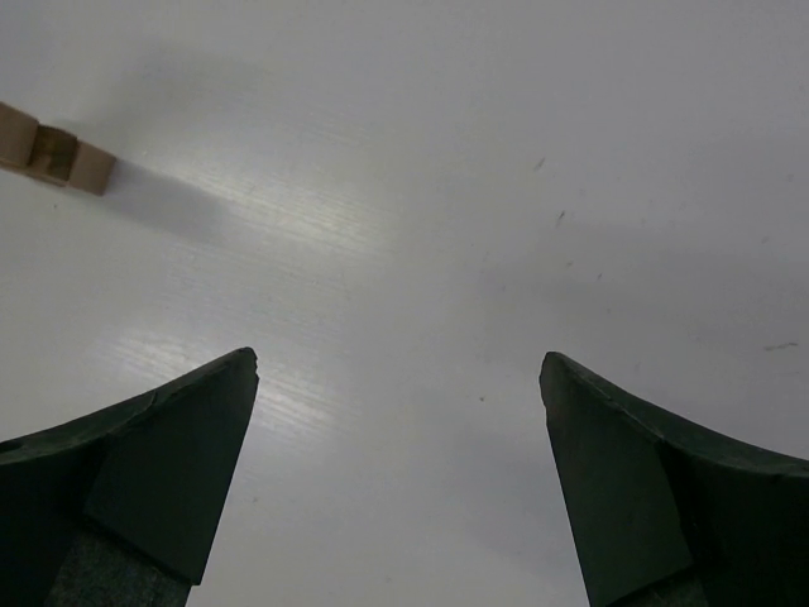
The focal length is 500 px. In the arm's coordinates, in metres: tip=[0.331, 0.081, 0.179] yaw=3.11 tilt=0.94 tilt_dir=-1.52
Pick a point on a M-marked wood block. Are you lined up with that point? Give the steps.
M-marked wood block: pixel (18, 127)
Going straight down, the gripper lands at: (438, 346)
Error right in the image ≈ -0.236 m
Error up in the image ≈ 0.126 m
Image right, in the arm's axes = (cos(yaw), sin(yaw)) = (cos(3.11), sin(3.11)) = (-1.000, 0.032)
Image up, in the arm's axes = (-sin(yaw), cos(yaw)) = (-0.032, -1.000)
Move = error right × image right + error up × image up = -0.236 × (-1.000, 0.032) + 0.126 × (-0.032, -1.000) = (0.232, -0.134) m
Target = tip + move = (0.331, 0.081) + (0.232, -0.134) = (0.563, -0.053) m
Length of the move = √(0.232² + (-0.134)²) = 0.268 m
Lined up (within 0.02 m)? 0.268 ≥ 0.02, so no
